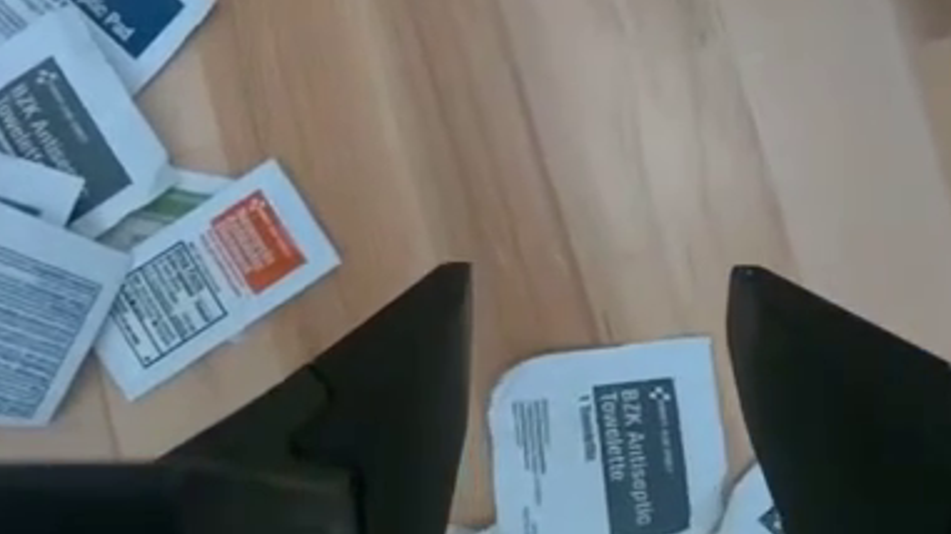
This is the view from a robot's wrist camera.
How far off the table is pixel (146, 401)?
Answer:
About 0 millimetres
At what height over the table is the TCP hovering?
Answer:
About 94 millimetres
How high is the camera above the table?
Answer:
About 204 millimetres
